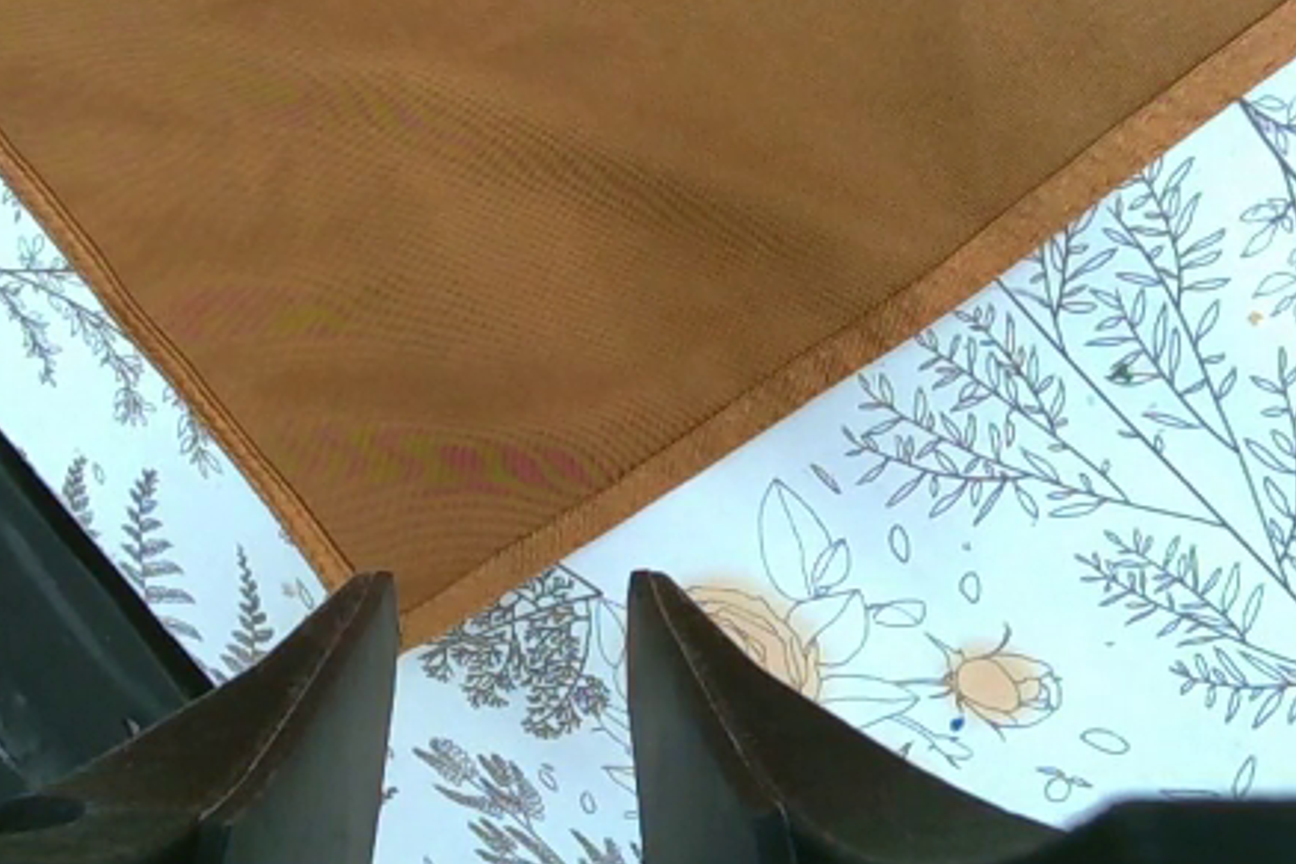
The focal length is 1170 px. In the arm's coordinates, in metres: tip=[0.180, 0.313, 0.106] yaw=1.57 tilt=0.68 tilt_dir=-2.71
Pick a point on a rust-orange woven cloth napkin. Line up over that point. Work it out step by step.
Rust-orange woven cloth napkin: at (507, 102)
Where the gripper would land: (660, 431)
Gap right in the image ≈ -0.031 m
Gap up in the image ≈ 0.063 m
Image right, in the arm's axes = (cos(yaw), sin(yaw)) = (cos(1.57), sin(1.57)) = (0.001, 1.000)
Image up, in the arm's axes = (-sin(yaw), cos(yaw)) = (-1.000, 0.001)
Move = gap right × image right + gap up × image up = -0.031 × (0.001, 1.000) + 0.063 × (-1.000, 0.001) = (-0.063, -0.031) m
Target = tip + move = (0.180, 0.313) + (-0.063, -0.031) = (0.117, 0.282) m
Distance to move = √((-0.063)² + (-0.031)²) = 0.070 m
Lined up already (within 0.02 m)? 0.070 ≥ 0.02, so no
